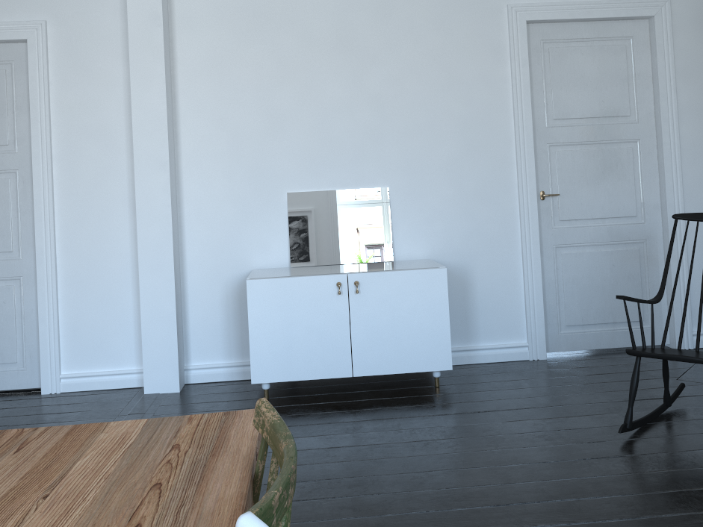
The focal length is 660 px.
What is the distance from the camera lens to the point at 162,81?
4.12 m

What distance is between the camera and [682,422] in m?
3.38

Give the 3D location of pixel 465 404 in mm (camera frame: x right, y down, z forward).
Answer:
(637, 775, 3813)

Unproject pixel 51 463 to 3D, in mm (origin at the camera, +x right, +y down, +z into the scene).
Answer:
(-582, 386, 1333)

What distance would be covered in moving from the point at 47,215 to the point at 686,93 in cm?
448

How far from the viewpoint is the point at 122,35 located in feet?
14.0

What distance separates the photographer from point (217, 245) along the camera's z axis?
445cm

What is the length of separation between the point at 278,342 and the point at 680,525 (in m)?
2.25

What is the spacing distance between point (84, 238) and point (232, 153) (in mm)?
1131

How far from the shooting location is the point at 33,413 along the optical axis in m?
4.04

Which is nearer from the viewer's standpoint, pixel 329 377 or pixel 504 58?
pixel 329 377

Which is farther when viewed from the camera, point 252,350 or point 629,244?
point 629,244

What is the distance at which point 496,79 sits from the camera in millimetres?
4474

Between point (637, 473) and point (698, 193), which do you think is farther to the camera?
point (698, 193)

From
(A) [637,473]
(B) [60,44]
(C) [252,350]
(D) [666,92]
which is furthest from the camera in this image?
(D) [666,92]

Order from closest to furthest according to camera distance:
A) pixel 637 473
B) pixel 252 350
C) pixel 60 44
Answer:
pixel 637 473, pixel 252 350, pixel 60 44

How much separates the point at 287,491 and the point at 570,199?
4098mm

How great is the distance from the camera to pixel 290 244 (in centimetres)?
444

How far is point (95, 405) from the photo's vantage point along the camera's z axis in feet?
13.6

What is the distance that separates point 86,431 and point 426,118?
3439 mm

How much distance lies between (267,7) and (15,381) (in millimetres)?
3026

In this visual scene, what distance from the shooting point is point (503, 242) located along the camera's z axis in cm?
459

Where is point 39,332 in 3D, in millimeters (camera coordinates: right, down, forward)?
(-2052, 448, 4395)
